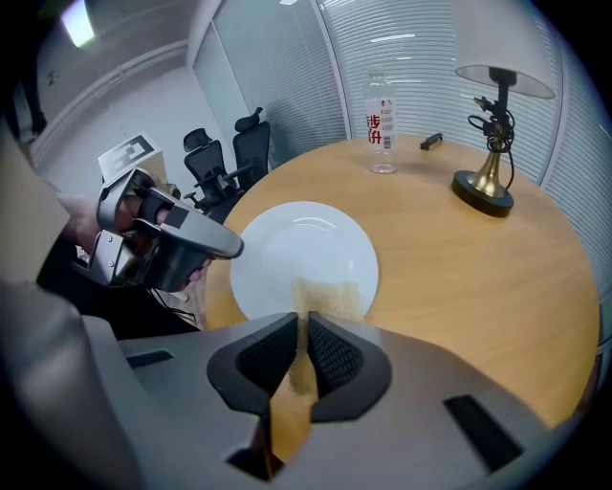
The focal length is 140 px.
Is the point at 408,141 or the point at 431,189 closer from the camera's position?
the point at 431,189

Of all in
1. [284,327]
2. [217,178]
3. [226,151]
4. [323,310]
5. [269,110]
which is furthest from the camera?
[226,151]

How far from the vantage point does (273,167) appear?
1660 mm

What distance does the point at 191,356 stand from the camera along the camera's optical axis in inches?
1.53

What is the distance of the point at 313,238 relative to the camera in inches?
6.20

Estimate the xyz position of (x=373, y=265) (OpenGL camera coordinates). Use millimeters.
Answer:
(70, -24, -144)

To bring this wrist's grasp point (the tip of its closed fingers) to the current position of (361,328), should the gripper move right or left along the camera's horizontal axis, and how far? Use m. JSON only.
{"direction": "right", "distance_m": 0.039}

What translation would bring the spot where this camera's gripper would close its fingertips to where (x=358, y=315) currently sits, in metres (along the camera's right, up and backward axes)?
(0.053, -0.012, -0.012)

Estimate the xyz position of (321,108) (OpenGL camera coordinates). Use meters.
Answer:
(0.100, 0.913, -0.769)

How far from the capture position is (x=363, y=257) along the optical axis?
0.15 m

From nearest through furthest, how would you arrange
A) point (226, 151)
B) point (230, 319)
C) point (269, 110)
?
point (230, 319), point (269, 110), point (226, 151)

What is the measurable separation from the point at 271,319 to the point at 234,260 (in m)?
0.08

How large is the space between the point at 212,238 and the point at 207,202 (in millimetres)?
1854

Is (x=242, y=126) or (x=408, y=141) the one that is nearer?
(x=408, y=141)

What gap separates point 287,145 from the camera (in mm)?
1249

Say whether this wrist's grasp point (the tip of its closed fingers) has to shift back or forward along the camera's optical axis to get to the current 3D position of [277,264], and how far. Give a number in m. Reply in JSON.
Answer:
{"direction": "forward", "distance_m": 0.040}

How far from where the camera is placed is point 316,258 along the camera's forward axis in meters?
0.15

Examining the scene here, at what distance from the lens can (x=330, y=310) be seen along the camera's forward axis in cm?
11.7

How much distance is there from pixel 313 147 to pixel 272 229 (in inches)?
47.70

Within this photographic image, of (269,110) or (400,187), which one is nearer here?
(400,187)

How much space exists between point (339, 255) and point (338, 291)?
0.04m

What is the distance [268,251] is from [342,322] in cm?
10.2

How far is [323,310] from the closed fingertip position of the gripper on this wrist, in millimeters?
23

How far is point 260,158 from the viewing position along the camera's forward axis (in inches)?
42.59

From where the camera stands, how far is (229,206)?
1208 mm

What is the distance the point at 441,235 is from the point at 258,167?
1.31 metres

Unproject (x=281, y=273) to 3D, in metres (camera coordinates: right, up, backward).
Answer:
(-0.026, -0.031, -0.144)
